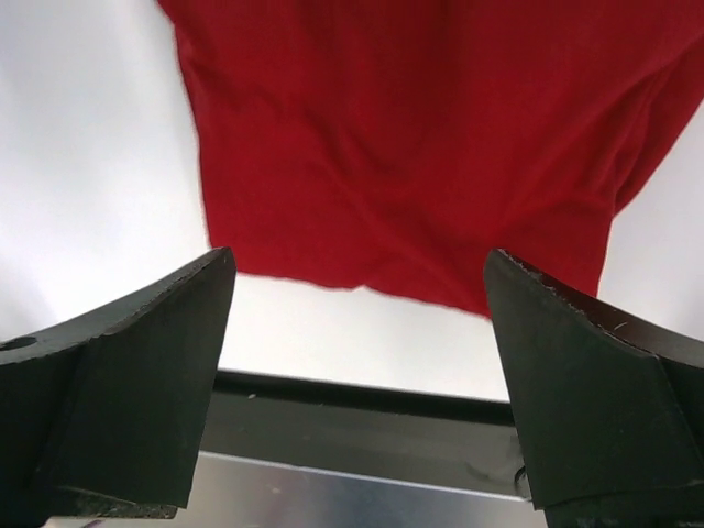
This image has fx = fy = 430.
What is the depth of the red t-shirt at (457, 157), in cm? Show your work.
Real size ≈ 26.9 cm
Endpoints: (200, 157), (662, 157)
Size in pixels = 662 − 200 = 462 px
Depth = focal length × real size ÷ size in pixels = 430 × 26.9 ÷ 462 = 25.0 cm
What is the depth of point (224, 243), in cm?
29.0
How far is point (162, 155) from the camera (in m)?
0.298
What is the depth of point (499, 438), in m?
0.359
